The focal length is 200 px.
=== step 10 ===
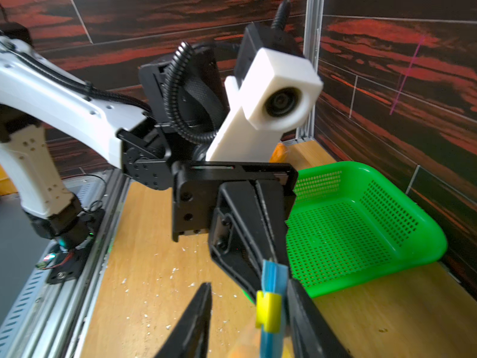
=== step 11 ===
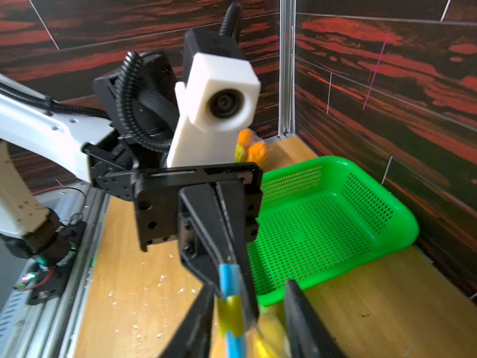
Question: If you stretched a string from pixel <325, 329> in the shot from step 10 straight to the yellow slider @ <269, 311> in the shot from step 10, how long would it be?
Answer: The distance is about 3.4 cm.

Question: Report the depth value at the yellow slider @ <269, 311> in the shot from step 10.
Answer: It's about 9.6 cm away.

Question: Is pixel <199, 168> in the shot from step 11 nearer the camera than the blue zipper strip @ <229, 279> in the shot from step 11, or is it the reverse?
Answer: The blue zipper strip @ <229, 279> in the shot from step 11 sits closer.

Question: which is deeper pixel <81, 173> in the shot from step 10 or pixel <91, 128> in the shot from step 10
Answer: The farther one is pixel <81, 173> in the shot from step 10.

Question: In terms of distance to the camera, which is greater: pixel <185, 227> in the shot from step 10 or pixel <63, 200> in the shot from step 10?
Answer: Pixel <63, 200> in the shot from step 10 is farther.

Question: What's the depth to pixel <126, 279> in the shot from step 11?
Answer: Pixel <126, 279> in the shot from step 11 sits about 46.8 cm away.

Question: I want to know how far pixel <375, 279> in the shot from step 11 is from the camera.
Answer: Roughly 39.0 cm.

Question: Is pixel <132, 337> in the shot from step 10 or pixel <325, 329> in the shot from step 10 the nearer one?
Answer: Pixel <325, 329> in the shot from step 10 is closest.

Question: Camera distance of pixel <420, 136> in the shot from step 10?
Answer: 37.7 cm, roughly.

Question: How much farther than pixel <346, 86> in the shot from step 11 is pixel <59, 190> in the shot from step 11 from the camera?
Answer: Roughly 25.9 cm.

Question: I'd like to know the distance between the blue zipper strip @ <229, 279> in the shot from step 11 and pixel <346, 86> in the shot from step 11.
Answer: The distance is about 53.3 cm.

